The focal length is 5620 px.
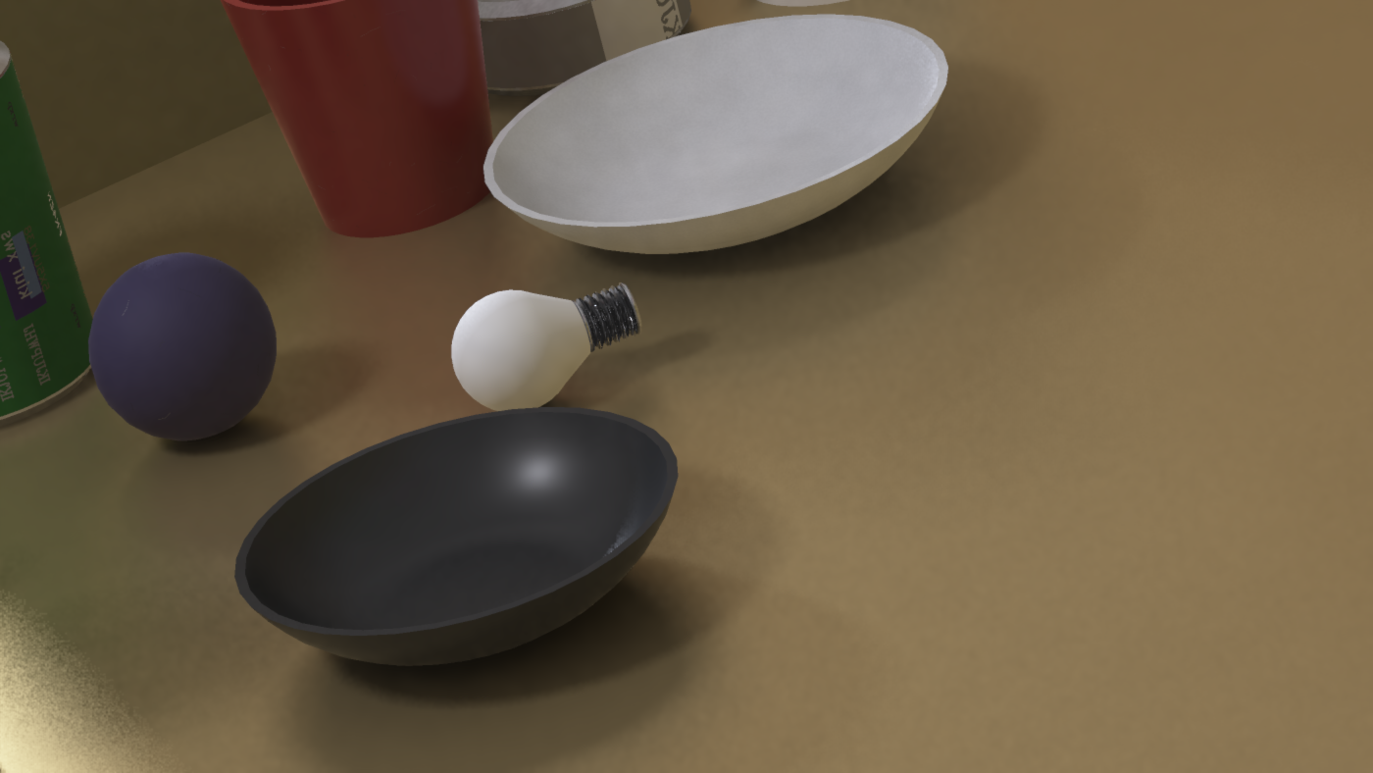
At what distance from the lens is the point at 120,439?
172.1 cm

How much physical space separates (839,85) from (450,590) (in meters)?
0.30

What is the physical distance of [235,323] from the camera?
1.68 metres

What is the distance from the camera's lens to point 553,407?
1.60 m

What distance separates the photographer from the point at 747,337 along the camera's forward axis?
1.68 m

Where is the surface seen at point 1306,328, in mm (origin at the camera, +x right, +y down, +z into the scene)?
(177, -17, 1600)

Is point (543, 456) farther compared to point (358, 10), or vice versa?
point (358, 10)

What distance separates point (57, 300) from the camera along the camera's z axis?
1.75 metres

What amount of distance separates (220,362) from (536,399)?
97 millimetres

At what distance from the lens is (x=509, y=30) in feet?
6.16

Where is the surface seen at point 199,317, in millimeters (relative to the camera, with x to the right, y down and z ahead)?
(-145, -21, 1675)

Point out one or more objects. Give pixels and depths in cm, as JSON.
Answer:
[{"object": "bulb", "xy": [534, 342], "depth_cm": 165.1}]

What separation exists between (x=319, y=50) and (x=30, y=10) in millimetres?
145

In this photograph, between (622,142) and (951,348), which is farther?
(622,142)

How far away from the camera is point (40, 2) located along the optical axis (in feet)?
6.16

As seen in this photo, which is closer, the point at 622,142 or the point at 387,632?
the point at 387,632

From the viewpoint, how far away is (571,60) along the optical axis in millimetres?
1879

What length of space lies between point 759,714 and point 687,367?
22.0 centimetres
